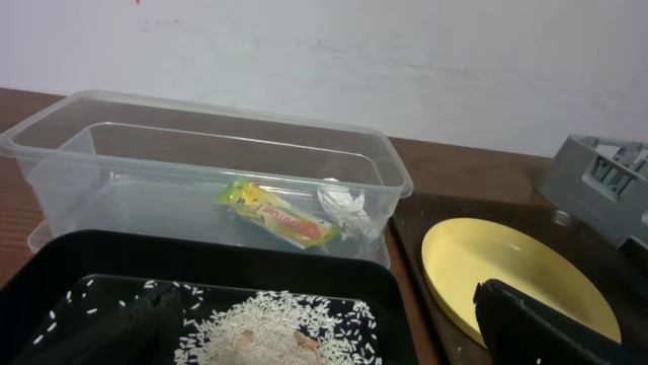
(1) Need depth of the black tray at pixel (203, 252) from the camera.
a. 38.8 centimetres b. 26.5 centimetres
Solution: b
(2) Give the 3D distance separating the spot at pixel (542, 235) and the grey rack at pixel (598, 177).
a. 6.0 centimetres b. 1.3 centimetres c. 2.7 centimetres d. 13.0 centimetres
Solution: d
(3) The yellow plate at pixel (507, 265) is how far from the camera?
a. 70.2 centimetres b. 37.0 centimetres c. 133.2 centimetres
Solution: b
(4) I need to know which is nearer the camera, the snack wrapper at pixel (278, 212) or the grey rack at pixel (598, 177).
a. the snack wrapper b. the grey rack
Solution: a
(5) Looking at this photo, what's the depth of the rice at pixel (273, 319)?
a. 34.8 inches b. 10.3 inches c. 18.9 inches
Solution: b
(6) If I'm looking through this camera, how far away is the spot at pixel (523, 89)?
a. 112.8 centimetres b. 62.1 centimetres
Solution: b
